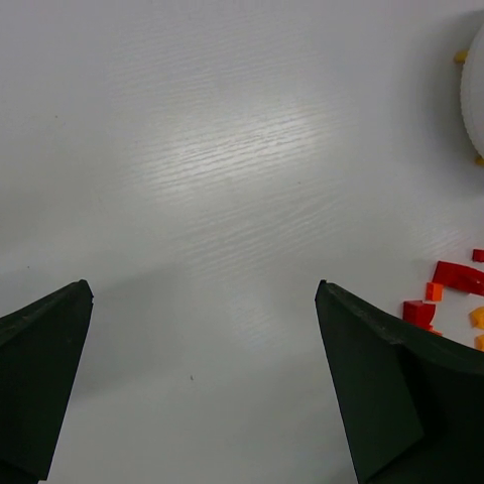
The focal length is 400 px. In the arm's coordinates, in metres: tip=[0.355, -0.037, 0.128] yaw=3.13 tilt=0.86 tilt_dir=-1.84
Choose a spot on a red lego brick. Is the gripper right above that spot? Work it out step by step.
Red lego brick: at (456, 276)
Spot straight below the gripper: (159, 261)
Offset right in the picture ≈ 0.247 m
Offset up in the picture ≈ -0.022 m
Picture right, in the arm's axes = (cos(yaw), sin(yaw)) = (cos(3.13), sin(3.13)) = (-1.000, 0.012)
Picture up, in the arm's axes = (-sin(yaw), cos(yaw)) = (-0.012, -1.000)
Move = offset right × picture right + offset up × picture up = 0.247 × (-1.000, 0.012) + (-0.022) × (-0.012, -1.000) = (-0.247, 0.025) m
Goal = tip + move = (0.355, -0.037) + (-0.247, 0.025) = (0.108, -0.012) m
Length of the move = √((-0.247)² + 0.025²) = 0.248 m
Lined up (within 0.02 m)? 0.248 ≥ 0.02, so no
